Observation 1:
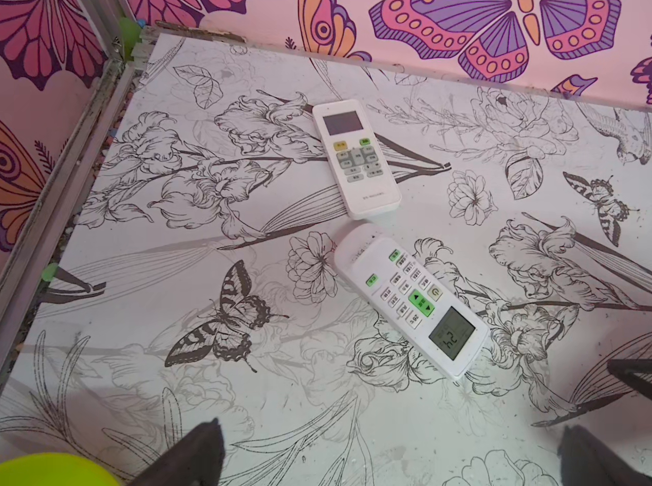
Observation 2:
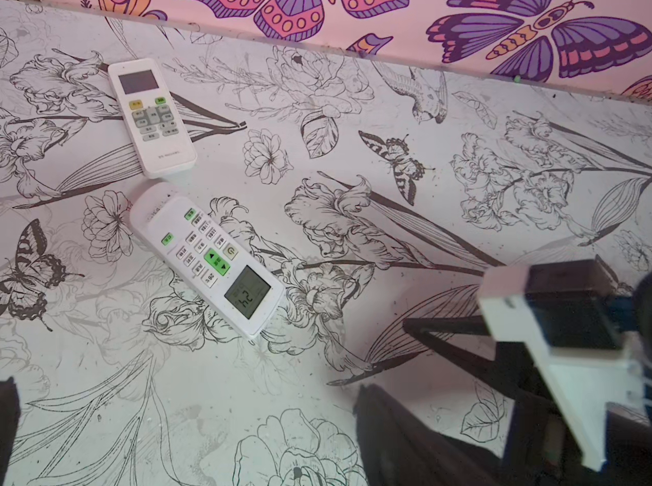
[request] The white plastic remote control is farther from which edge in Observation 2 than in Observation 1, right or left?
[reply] right
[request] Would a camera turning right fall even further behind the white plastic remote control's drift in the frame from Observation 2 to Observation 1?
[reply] no
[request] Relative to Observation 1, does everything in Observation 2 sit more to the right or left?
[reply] left
